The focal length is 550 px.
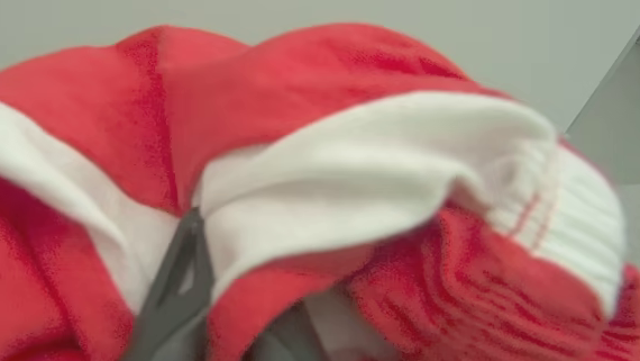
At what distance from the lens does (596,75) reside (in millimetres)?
891

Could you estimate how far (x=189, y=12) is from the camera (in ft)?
1.582

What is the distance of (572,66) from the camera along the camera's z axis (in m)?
0.844

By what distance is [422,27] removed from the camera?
0.641 metres

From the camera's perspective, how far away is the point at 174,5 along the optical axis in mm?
471

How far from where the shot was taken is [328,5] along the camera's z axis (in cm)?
55.7
